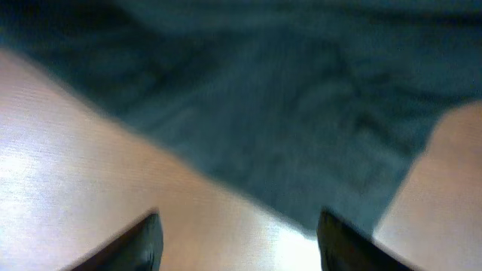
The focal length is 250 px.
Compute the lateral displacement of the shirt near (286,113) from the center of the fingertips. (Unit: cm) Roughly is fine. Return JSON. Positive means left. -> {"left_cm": -3}
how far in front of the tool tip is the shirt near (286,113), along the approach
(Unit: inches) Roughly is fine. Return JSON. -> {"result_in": 3}
